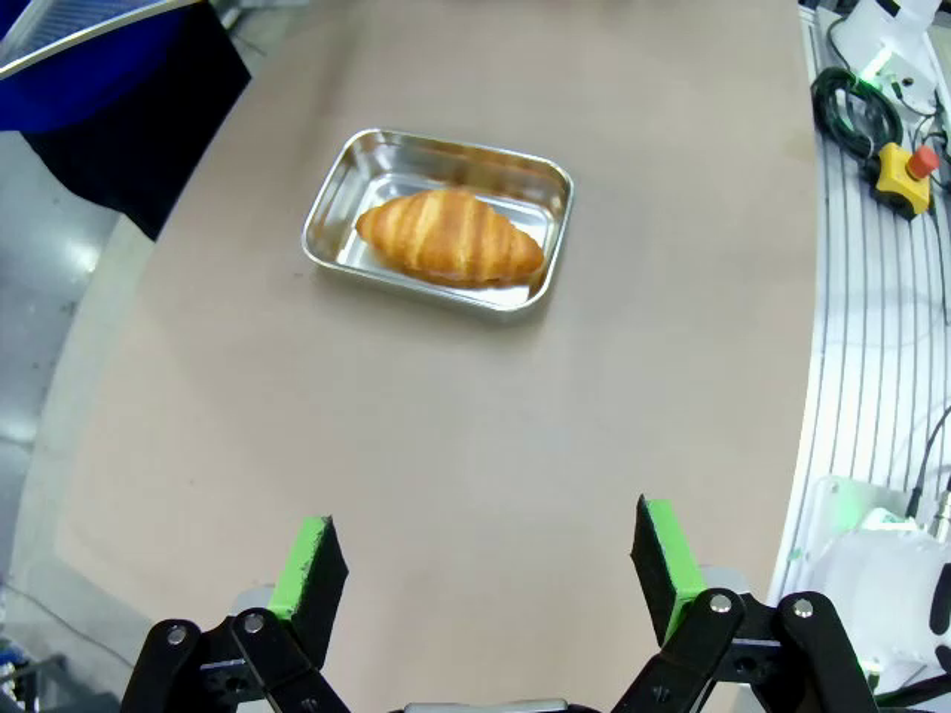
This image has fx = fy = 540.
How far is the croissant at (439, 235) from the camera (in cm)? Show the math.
True span ~ 13.8 cm
Opposite edges: (358, 230), (534, 241)
Apparent span = sqrt((534 - 358)**2 + (241 - 230)**2) = 176 px
Distance from the camera = focal length * true span / apparent span = 540 * 13.8 / 176 = 42.3 cm
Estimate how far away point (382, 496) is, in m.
0.379
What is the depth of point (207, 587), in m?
0.366
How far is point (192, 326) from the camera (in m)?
0.425
